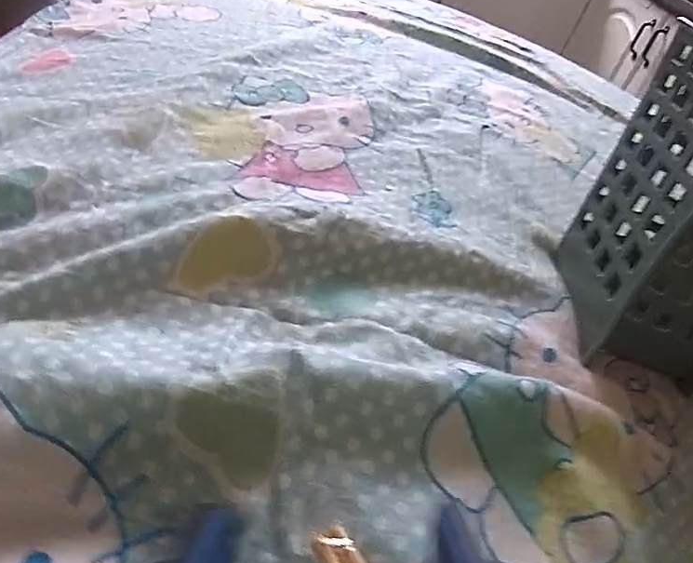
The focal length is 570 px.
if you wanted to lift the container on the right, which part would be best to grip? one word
rim
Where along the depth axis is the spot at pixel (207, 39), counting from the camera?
Around 0.305 meters
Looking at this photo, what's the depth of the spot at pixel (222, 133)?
Around 0.229 meters
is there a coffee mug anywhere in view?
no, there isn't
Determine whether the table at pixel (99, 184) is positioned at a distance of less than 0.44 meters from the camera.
Yes
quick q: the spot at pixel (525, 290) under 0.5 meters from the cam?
Yes
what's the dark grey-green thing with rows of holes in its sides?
a plastic basket
